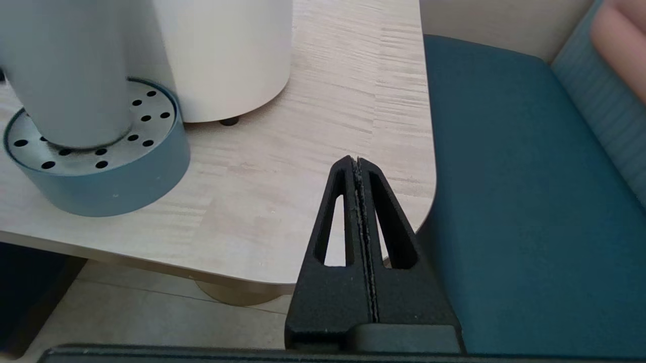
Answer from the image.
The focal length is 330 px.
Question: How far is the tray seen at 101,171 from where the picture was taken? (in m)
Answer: Relative to the camera, the tray seen at 101,171 sits at a depth of 0.224 metres.

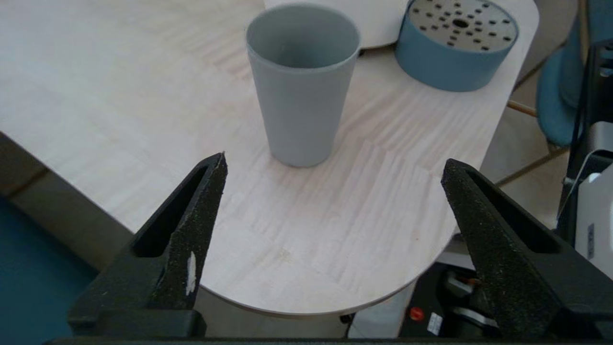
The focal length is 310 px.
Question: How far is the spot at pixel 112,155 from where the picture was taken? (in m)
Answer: Relative to the camera, the spot at pixel 112,155 sits at a depth of 0.310 metres.

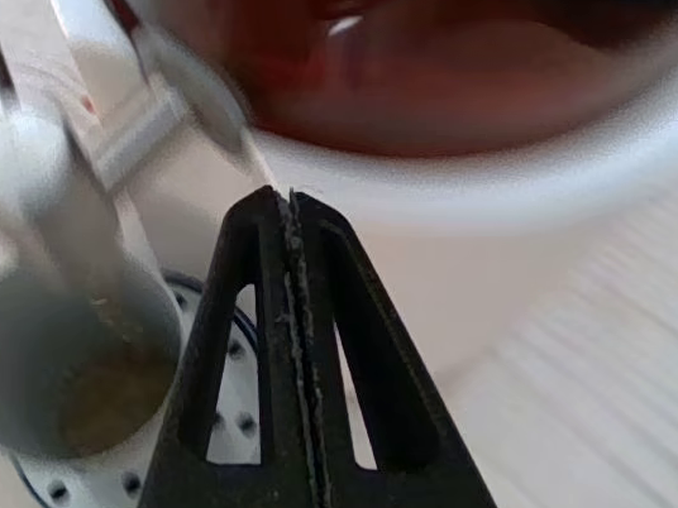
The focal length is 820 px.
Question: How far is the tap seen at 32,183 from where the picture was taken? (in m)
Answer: Relative to the camera, the tap seen at 32,183 sits at a depth of 0.146 metres.

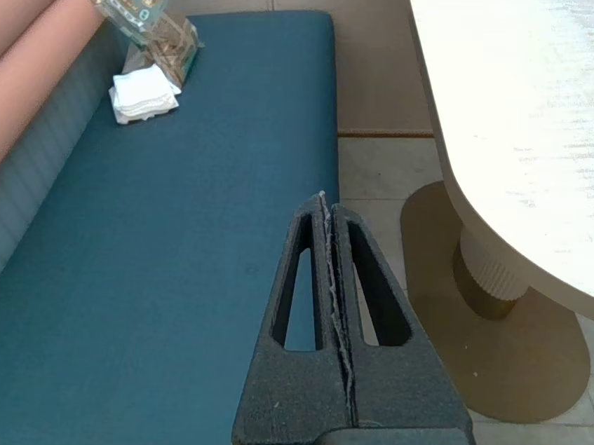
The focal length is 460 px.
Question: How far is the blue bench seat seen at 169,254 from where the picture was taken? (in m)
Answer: Relative to the camera, the blue bench seat seen at 169,254 sits at a depth of 0.764 metres.

